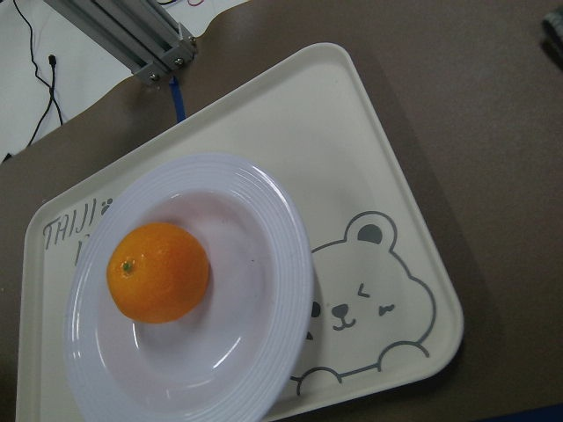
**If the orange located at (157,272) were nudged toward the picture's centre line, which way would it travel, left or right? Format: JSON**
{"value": "right"}

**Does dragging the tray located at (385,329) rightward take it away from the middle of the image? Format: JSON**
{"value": "yes"}

